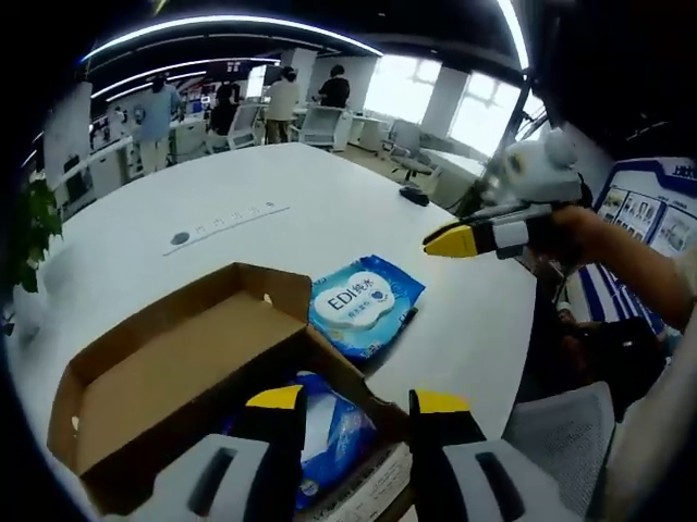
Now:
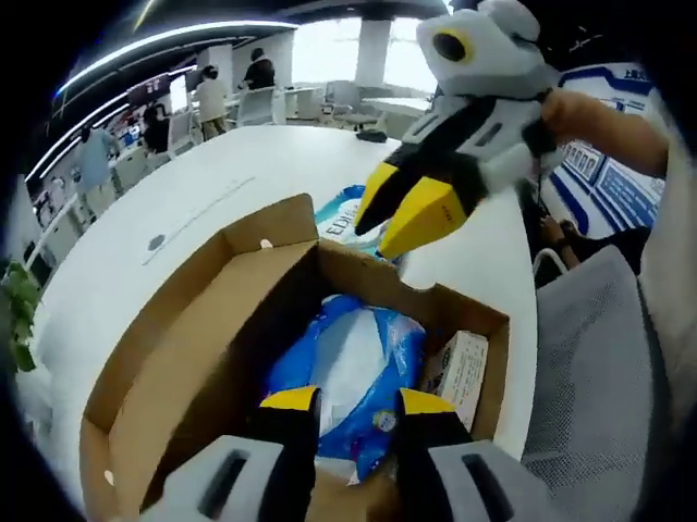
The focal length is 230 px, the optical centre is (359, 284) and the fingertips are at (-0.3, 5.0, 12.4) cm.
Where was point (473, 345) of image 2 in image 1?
[407, 458]
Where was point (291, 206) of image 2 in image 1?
[294, 280]
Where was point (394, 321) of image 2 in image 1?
[351, 413]
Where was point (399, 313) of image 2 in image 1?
[358, 409]
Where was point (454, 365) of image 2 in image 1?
[383, 469]
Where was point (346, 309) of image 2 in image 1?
[315, 389]
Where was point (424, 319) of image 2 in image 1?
[377, 421]
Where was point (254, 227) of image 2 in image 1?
[262, 279]
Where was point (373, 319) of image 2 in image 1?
[333, 406]
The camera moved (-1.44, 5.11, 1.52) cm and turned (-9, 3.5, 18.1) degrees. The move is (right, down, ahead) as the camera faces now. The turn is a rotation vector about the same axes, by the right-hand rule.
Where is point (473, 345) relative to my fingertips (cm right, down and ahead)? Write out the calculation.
Match in image 1: (407, 458)
Lens distortion: too large to triangulate
Depth ≈ 14.7 cm
Right of the camera ≈ 8.2 cm
Down from the camera ≈ 4.4 cm
From the fingertips = (right, down, depth) - fingertips = (8.2, 4.4, 14.7) - (-0.3, 5.0, 12.4) = (8.5, -0.6, 2.3) cm
Would the fingertips close on that exact spot? no
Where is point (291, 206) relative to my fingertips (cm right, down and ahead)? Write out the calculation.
Match in image 1: (294, 280)
Lens distortion: too large to triangulate
Depth ≈ 17.3 cm
Right of the camera ≈ -5.6 cm
Down from the camera ≈ -6.4 cm
From the fingertips = (right, down, depth) - fingertips = (-5.6, -6.4, 17.3) - (-0.3, 5.0, 12.4) = (-5.3, -11.4, 4.9) cm
Would the fingertips close on that exact spot? no
